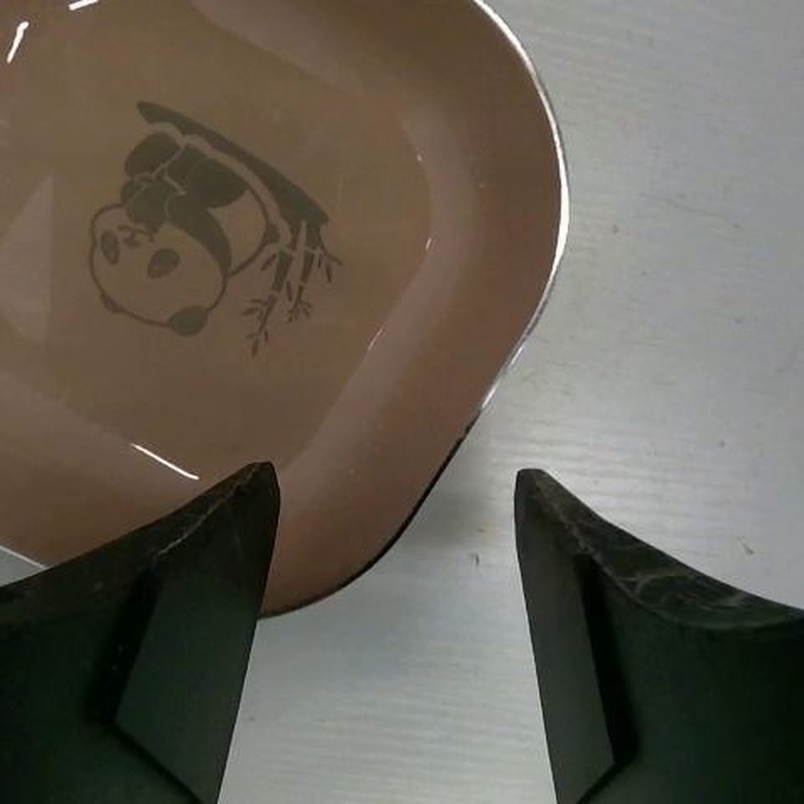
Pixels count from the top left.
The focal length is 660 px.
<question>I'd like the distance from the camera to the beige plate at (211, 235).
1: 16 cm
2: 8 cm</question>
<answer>1</answer>
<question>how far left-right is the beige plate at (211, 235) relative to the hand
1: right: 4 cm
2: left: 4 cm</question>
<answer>2</answer>
